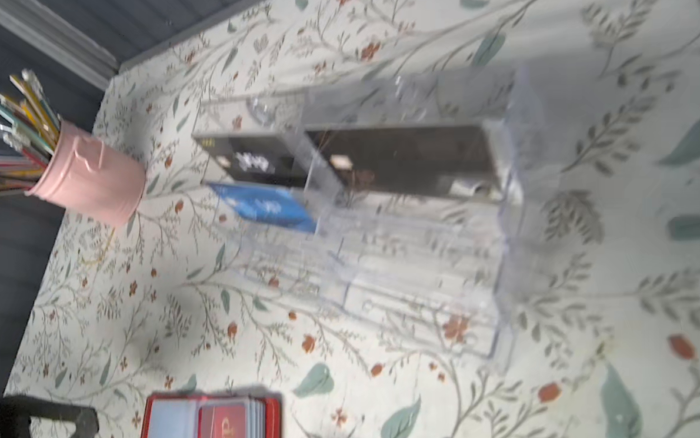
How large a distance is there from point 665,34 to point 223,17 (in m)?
0.42

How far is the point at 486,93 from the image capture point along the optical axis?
11.13 inches

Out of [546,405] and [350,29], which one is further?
[350,29]

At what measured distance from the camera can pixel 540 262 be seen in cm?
23.4

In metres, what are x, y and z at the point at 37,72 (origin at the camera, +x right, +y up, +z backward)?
(-0.527, 0.237, -0.577)

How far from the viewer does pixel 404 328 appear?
25.2cm

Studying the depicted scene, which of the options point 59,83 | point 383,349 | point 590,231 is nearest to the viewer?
point 590,231

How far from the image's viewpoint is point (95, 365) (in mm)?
398

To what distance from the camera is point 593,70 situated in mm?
257

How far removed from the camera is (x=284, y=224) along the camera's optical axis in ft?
0.92

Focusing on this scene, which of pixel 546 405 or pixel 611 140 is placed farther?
pixel 611 140

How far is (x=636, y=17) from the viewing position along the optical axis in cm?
25.7

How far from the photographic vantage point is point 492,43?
0.29 metres

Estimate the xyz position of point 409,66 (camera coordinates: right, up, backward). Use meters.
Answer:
(0.039, 0.104, -0.320)

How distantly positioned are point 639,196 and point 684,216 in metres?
0.02

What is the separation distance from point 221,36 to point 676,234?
0.45 m

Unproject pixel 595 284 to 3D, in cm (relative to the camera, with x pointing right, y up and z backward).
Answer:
(11.0, -3.0, -22.1)

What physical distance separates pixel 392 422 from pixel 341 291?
0.08m

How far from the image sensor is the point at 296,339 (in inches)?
11.22

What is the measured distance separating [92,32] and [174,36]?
0.17 metres

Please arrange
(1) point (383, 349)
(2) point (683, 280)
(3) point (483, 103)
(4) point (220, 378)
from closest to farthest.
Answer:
(2) point (683, 280) → (1) point (383, 349) → (3) point (483, 103) → (4) point (220, 378)

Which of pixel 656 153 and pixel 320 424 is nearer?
pixel 656 153

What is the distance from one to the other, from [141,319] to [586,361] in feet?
1.22
